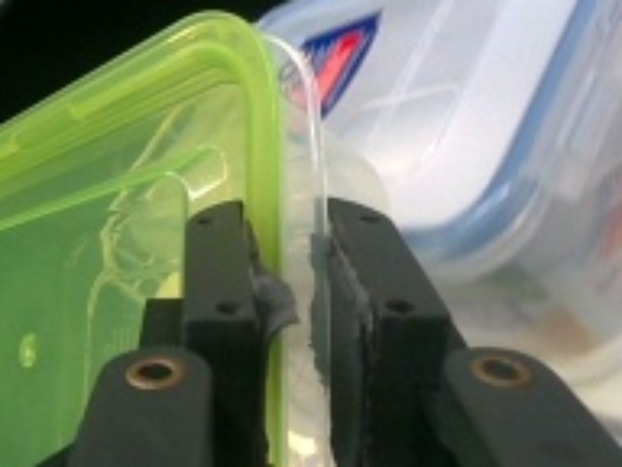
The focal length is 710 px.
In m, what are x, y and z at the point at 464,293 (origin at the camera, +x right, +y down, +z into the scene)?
(0.035, 0.014, 0.171)

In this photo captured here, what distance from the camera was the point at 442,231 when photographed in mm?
149

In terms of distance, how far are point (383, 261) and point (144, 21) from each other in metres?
1.277

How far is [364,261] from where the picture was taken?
3.52 inches

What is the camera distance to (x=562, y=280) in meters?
0.164

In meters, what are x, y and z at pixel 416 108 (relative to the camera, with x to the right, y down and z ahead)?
(0.026, -0.032, 0.182)

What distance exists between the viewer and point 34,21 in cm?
113.7

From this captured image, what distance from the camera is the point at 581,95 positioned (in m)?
0.150

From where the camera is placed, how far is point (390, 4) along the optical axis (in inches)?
9.00

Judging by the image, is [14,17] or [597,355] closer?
[597,355]

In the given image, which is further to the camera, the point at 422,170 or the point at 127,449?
the point at 422,170

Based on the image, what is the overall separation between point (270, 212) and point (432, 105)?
84 millimetres

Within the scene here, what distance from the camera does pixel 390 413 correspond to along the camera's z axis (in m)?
0.080

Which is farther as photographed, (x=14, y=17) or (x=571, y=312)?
(x=14, y=17)

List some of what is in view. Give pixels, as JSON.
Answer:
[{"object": "blue-lidded clear box", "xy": [575, 76]}]

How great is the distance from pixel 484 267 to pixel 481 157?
2.4cm

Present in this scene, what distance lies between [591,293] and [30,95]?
1139 millimetres

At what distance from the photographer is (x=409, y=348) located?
0.257 feet
